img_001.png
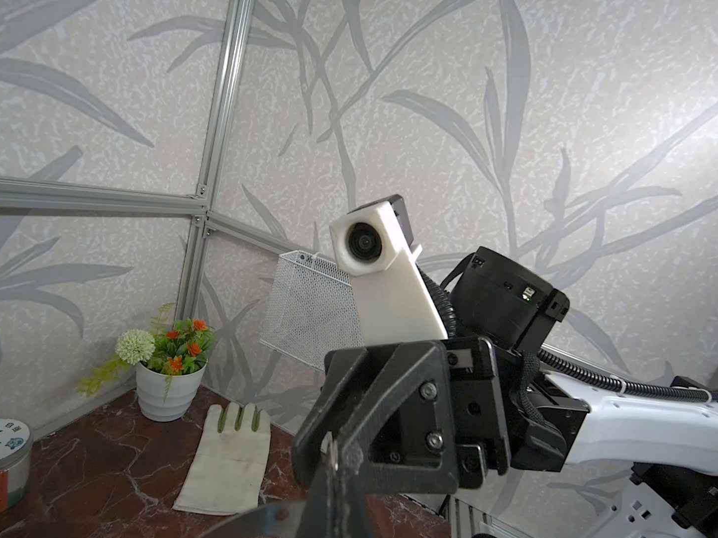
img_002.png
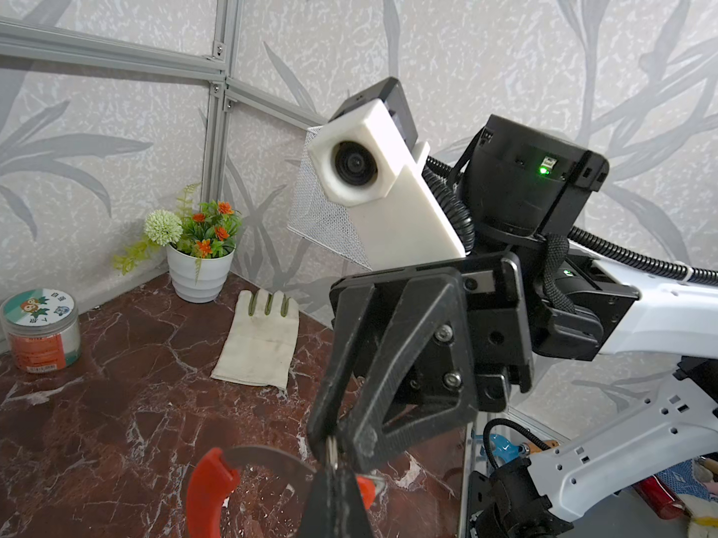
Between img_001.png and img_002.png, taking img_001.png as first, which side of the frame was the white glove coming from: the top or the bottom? The bottom.
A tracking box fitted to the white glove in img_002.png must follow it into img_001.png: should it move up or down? Down.
